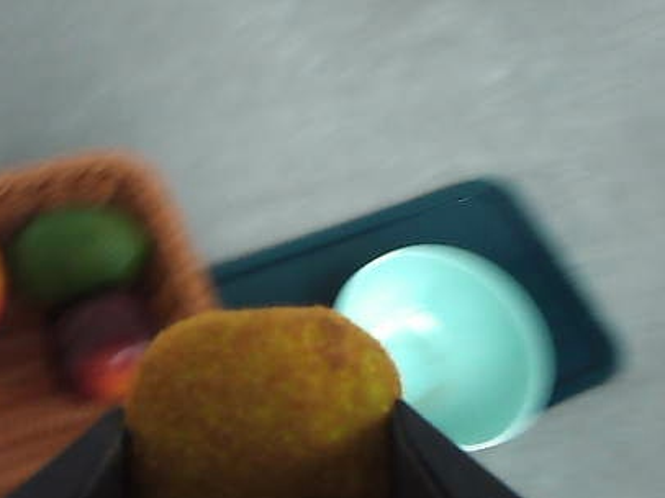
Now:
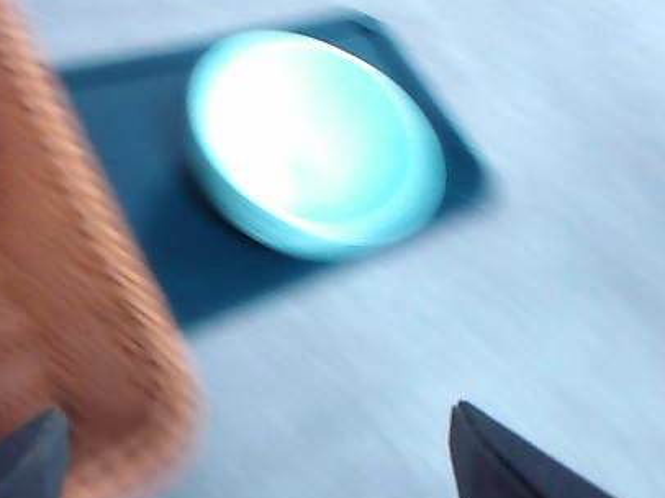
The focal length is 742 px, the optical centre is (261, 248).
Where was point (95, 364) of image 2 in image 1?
out of view
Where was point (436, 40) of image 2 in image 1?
[566, 191]
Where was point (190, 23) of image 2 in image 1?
[333, 202]
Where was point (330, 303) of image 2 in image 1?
hidden
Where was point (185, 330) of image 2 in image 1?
out of view
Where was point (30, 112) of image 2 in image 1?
hidden
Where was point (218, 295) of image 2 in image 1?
hidden
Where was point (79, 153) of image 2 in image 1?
hidden
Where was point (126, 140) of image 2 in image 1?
hidden
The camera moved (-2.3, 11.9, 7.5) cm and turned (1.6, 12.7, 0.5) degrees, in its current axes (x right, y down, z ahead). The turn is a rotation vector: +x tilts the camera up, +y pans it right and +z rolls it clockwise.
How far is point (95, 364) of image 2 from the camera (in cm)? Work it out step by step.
In image 1: out of view, so can't triangulate
Depth by eye ≈ 29.4 cm
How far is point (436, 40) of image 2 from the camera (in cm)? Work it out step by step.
In image 1: (566, 191)
Lens distortion: small
Without the rotation = (566, 191) rotated by (-1.6, -12.7, -0.5) degrees = (386, 213)
Shift in y = 213 - 40 = 173 px
Pixels from centre = 213 - 248 = -35 px
Depth = (focal length × move down - pixels from centre × move ahead) / shift = (742 × 11.9 - (-35) × 7.5) / 173 = (8829.8 - (-262.5)) / 173 = 9092.3 / 173 = 52.6 cm
